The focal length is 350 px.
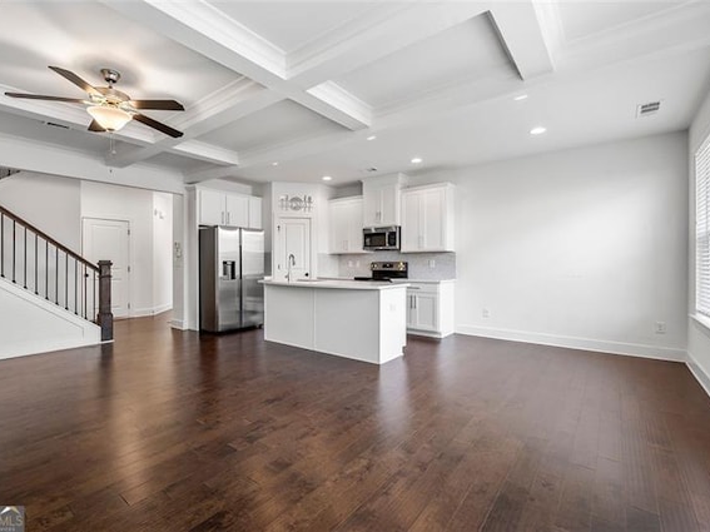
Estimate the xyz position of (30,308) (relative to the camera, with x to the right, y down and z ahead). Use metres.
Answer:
(-4.34, 0.57, 4.62)

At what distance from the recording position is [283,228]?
702 cm

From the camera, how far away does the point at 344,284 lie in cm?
439

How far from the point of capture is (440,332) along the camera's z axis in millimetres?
5593

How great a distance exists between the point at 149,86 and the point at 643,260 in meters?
5.96

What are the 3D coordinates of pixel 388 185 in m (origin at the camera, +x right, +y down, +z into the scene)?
(0.59, -1.43, 6.31)

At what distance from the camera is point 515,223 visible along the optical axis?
5.44m

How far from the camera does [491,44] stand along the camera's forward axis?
2790mm

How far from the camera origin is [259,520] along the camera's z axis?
1.64 metres

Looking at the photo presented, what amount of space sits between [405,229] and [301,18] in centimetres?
413

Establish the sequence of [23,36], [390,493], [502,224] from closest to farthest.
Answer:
[390,493] → [23,36] → [502,224]

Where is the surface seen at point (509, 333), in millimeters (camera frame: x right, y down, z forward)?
(2354, 1034, 5477)

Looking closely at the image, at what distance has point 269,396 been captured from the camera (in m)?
3.15

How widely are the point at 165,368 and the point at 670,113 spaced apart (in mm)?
6119

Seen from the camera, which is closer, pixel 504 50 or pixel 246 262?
pixel 504 50

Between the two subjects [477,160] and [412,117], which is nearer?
[412,117]

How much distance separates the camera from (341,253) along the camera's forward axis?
7.33 meters

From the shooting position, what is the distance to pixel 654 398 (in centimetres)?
316

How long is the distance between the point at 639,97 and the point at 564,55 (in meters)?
1.14

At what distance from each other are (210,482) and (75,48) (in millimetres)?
3322

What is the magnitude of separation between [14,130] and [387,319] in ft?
17.1

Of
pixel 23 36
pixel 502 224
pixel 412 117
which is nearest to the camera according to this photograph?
pixel 23 36

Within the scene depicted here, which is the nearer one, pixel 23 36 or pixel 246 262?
pixel 23 36
